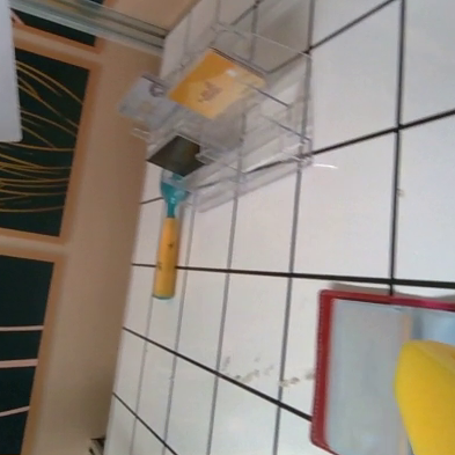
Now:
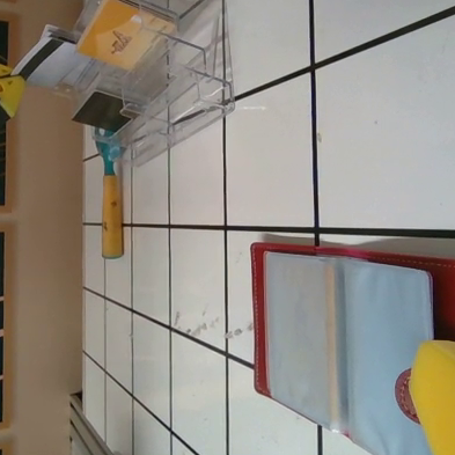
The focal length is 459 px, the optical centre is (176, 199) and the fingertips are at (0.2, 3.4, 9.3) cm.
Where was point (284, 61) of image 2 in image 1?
[366, 122]
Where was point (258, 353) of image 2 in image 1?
[317, 403]
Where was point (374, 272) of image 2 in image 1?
out of view
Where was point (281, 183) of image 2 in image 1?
[357, 234]
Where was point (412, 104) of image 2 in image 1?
out of view
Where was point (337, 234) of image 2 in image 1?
[414, 286]
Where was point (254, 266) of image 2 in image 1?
[320, 313]
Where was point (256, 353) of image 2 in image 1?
[315, 403]
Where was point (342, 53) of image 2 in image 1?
[429, 117]
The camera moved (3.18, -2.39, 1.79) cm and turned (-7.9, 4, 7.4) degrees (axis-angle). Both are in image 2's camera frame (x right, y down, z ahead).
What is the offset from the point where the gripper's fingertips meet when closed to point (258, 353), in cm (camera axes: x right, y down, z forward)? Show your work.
Same point in image 1: (317, 403)
Lens distortion: small
Corrected for the turn = (317, 403) rotated by (7.9, -4, -7.4) degrees = (296, 312)
Parallax in y = 312 - 353 = -41 px
Pixels from centre = 312 - 199 = 113 px
Depth = (focal length · move down - pixels from centre · move ahead) / parallax = (459 · (-2.39) - 113 · 1.79) / (-41) = (-1097.01 - 202.27) / (-41) = -1299.28 / (-41) = 31.7 cm
Right of the camera = (x - centre x) · depth / focal length = (258 - 176) · 31.7 / 459 = 5.7 cm
Down from the camera = (y - centre y) · depth / focal length = (353 - 199) · 31.7 / 459 = 10.6 cm
From the fingertips = (right, down, depth) - fingertips = (5.7, 10.6, 31.7) - (0.2, 3.4, 9.3) = (5.5, 7.2, 22.4) cm
Between the fingers? no
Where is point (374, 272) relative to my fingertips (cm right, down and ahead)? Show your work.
Same point in image 1: out of view, so can't triangulate
Depth ≈ 22.2 cm
Right of the camera = (x - centre x) · depth / focal length = (374 - 176) · 22.2 / 459 = 9.6 cm
Down from the camera = (y - centre y) · depth / focal length = (272 - 199) · 22.2 / 459 = 3.5 cm
From the fingertips = (right, down, depth) - fingertips = (9.6, 3.5, 22.2) - (0.2, 3.4, 9.3) = (9.4, 0.1, 12.9) cm
Between the fingers? no
